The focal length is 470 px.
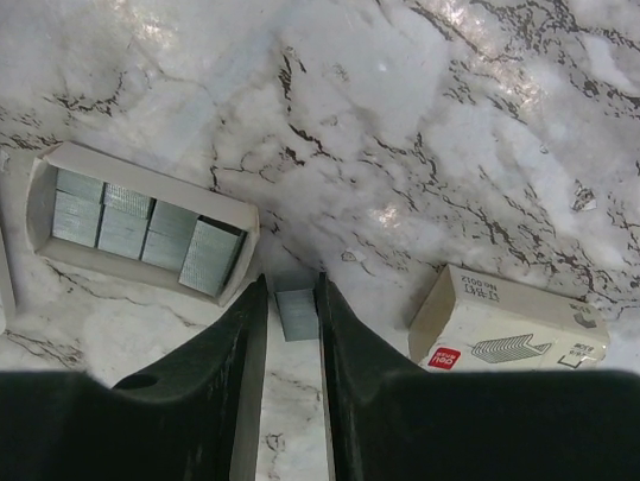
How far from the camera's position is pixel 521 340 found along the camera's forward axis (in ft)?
0.471

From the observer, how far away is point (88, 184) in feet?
0.395

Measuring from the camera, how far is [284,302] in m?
0.151

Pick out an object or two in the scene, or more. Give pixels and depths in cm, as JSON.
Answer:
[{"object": "small white cardboard box", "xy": [511, 321], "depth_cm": 13.9}, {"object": "open white tray", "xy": [42, 178], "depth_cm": 11.5}, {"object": "small grey staple strip", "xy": [297, 314], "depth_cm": 15.3}]

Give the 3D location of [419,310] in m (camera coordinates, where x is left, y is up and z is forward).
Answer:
(-0.033, -0.023, 0.157)

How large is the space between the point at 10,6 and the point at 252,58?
0.056 meters

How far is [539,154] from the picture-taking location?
0.126 meters

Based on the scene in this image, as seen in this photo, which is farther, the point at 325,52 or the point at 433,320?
the point at 433,320

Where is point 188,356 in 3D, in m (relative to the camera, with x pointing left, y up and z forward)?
(0.024, -0.021, 0.086)

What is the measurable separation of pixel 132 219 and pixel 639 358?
0.182 meters

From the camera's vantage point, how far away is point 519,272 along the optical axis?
149 mm

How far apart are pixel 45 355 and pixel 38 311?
22mm

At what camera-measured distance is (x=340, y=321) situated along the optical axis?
10.5cm

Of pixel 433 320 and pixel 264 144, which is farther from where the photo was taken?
pixel 433 320

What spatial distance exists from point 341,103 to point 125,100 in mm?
55

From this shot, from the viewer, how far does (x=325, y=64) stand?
11.1cm

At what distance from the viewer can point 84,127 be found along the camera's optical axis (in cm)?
11.9

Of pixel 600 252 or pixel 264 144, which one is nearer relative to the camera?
pixel 264 144
